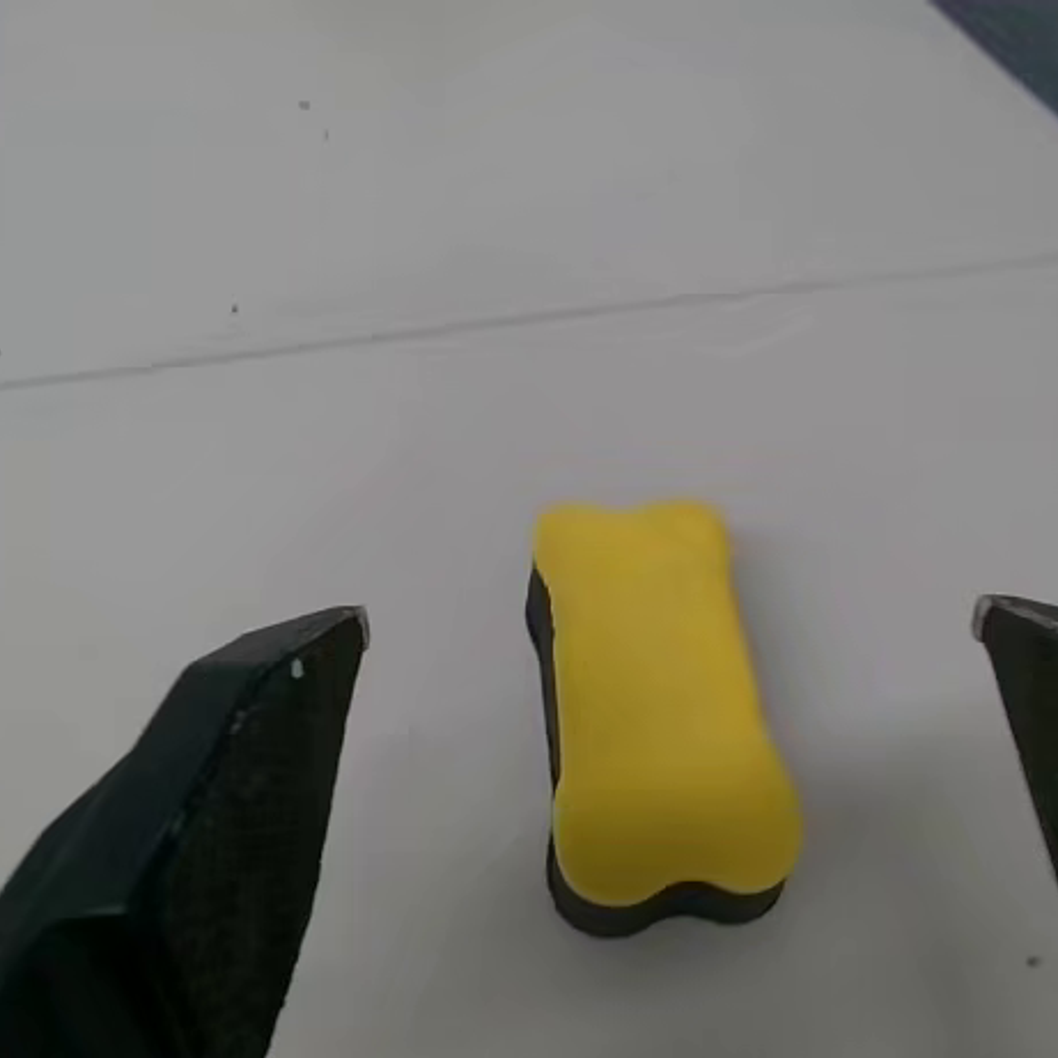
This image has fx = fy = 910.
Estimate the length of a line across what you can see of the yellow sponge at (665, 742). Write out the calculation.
Real span: about 7.1 cm
Endpoints: (646, 505), (680, 915)
Apparent span = sqrt((680 - 646)^2 + (915 - 505)^2) = 411 px
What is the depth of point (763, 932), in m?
0.14
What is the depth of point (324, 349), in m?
0.23
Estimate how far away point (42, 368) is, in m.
0.22
